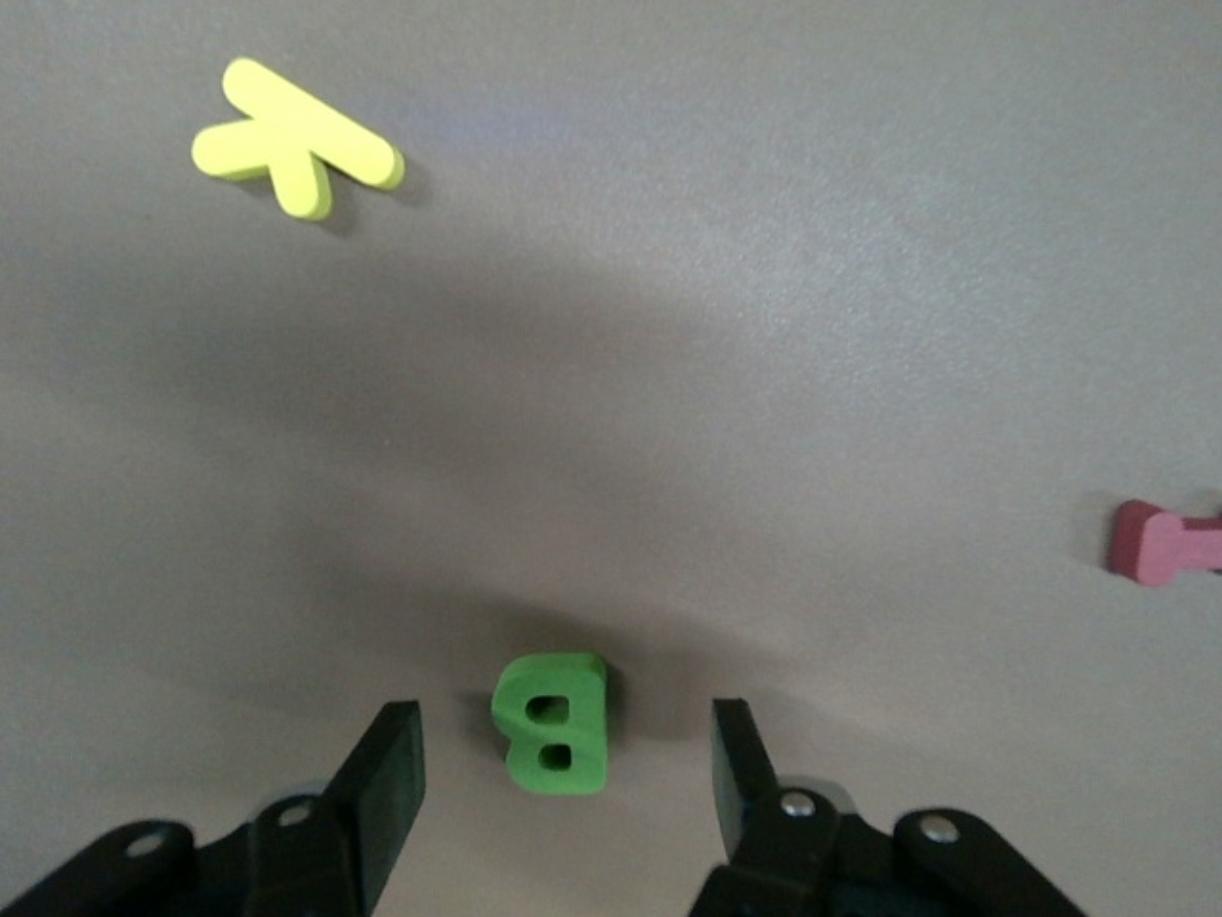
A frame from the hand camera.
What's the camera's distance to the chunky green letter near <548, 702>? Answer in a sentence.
Relative to the camera, the chunky green letter near <548, 702> sits at a depth of 165 millimeters.
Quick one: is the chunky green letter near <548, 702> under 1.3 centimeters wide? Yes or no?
no
